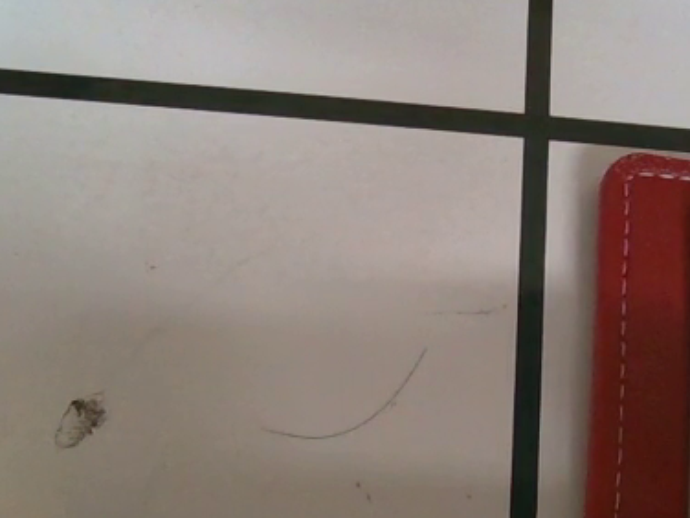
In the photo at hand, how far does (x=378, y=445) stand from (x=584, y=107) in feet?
0.20

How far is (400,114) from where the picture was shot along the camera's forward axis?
0.11 meters

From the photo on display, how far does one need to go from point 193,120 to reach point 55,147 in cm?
2.0

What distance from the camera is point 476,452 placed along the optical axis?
10.0cm

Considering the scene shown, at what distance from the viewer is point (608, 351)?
101 millimetres

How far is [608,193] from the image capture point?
0.349 ft

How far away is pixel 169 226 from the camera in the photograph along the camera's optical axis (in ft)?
0.36

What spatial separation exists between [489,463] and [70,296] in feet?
0.21

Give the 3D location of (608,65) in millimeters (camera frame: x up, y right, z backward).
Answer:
(30, 42, -114)

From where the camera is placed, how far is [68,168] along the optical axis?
0.11 meters

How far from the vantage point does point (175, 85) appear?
0.11 metres

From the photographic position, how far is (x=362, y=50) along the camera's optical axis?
0.12 metres

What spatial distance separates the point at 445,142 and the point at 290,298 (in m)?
0.03

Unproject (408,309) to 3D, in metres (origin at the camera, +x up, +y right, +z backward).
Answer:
(-0.007, 0.009, -0.105)

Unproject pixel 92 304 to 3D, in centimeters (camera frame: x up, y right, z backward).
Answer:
(-0.7, -3.6, -10.6)

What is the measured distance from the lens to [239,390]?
0.10 m

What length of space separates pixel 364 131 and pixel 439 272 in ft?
0.08
